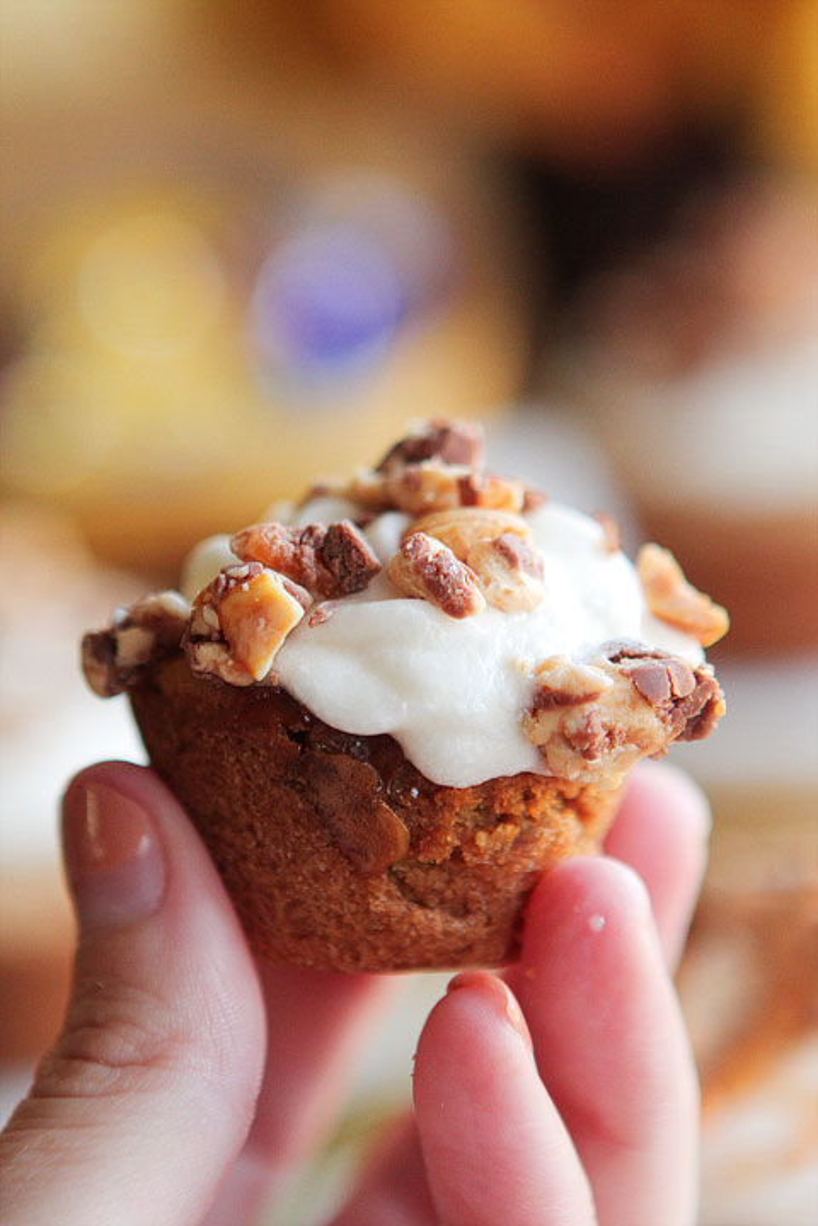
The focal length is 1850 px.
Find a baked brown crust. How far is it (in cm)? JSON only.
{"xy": [355, 830], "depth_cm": 15.7}
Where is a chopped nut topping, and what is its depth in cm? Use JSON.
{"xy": [617, 709], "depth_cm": 15.1}
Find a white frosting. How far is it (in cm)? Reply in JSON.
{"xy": [457, 656], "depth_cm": 15.3}
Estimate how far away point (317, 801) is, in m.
0.158
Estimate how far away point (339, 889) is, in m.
0.162
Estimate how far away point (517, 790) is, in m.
0.157
